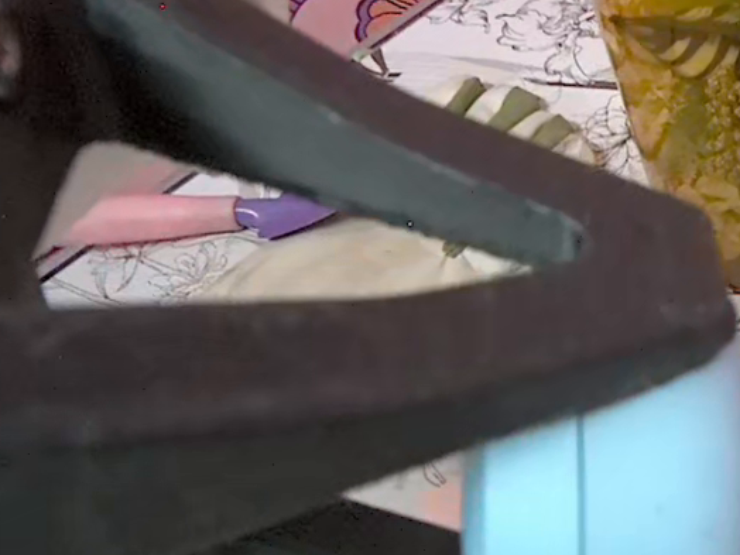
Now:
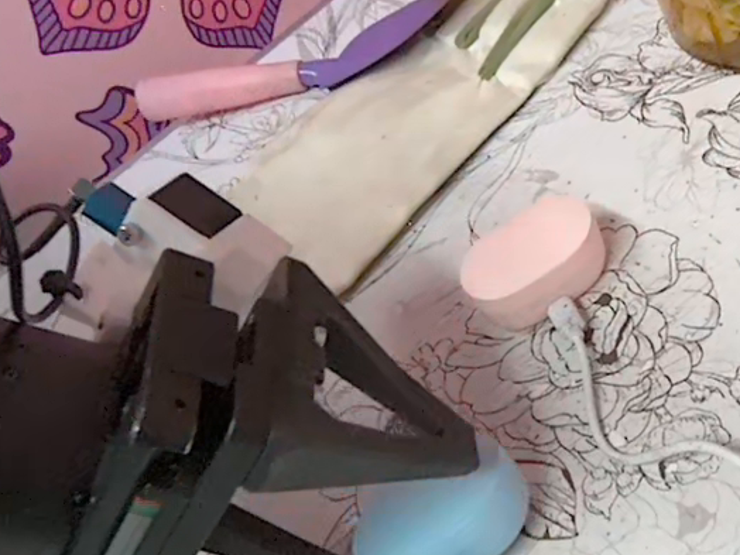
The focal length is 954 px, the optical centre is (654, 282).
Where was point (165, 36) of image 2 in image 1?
hidden
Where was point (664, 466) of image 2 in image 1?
out of view
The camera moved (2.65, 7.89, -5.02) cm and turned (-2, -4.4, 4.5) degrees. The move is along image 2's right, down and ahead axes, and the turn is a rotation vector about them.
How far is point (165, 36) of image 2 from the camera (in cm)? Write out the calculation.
Same point in image 1: hidden, so can't triangulate
Estimated depth ≈ 65.8 cm
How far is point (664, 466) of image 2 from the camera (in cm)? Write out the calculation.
Same point in image 1: out of view, so can't triangulate
Estimated depth ≈ 32.9 cm
